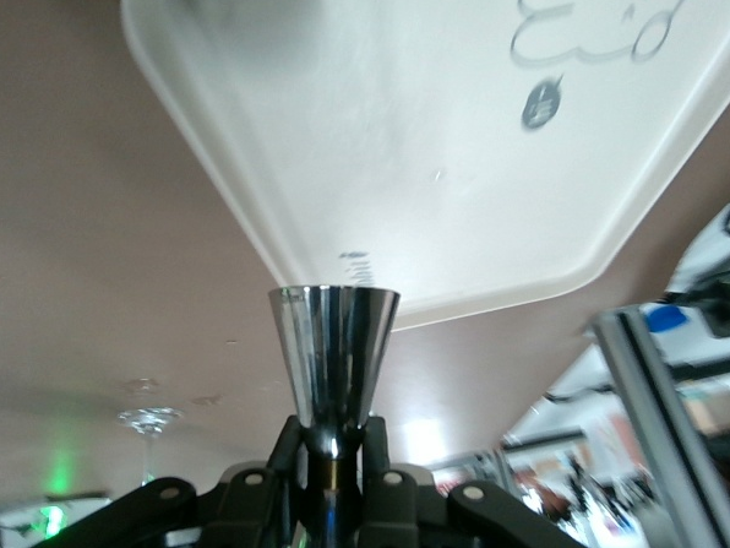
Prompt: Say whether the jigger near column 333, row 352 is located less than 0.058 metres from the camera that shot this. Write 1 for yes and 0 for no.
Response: 0

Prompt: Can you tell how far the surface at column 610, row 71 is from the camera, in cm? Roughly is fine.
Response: 20 centimetres

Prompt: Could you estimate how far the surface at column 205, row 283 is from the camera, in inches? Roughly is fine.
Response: 12 inches

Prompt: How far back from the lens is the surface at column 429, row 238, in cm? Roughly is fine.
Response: 29 centimetres

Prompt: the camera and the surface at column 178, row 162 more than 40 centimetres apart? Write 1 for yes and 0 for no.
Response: 0

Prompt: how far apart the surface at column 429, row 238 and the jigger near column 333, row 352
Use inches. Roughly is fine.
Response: 7 inches

